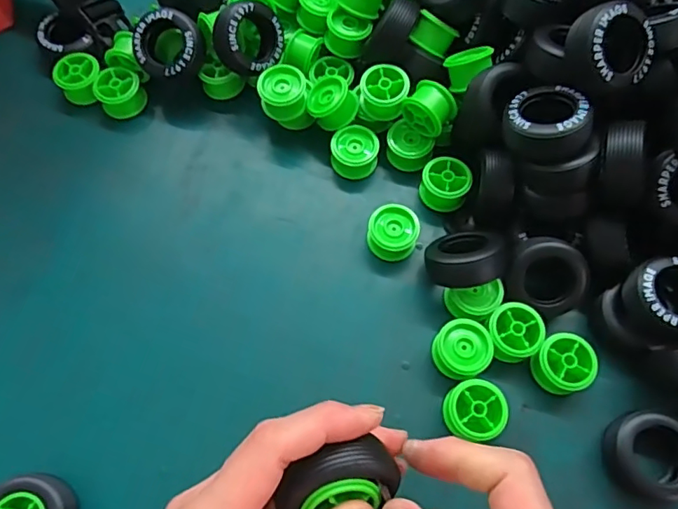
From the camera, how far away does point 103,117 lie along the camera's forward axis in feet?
1.343

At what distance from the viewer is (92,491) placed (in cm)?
31.8

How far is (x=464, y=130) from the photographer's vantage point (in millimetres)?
361

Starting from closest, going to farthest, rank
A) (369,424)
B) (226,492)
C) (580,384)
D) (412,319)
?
(226,492) → (369,424) → (580,384) → (412,319)

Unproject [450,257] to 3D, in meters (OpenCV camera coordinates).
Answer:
(0.070, 0.002, 0.332)

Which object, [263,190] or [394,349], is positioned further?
[263,190]

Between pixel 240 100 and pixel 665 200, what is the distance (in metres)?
0.302

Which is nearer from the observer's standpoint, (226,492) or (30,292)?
(226,492)

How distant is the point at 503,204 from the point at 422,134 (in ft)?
0.254

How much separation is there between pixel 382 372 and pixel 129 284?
18.0cm

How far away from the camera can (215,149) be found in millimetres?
399

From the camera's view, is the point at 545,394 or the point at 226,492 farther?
the point at 545,394

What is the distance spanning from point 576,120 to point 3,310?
0.380 meters

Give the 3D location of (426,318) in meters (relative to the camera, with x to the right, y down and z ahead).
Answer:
(0.059, 0.043, 0.353)

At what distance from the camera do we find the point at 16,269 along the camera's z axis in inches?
14.32

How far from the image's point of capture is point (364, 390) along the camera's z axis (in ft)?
1.088

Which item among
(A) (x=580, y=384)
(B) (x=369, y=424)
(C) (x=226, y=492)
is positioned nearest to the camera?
(C) (x=226, y=492)

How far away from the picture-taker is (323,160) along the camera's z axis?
1.308 feet

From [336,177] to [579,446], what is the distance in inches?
9.40

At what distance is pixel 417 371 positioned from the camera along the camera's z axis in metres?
0.337

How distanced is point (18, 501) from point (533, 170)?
0.348 m

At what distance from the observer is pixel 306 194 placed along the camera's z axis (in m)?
0.387

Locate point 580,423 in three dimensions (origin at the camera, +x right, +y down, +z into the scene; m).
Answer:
(0.149, 0.104, 0.325)
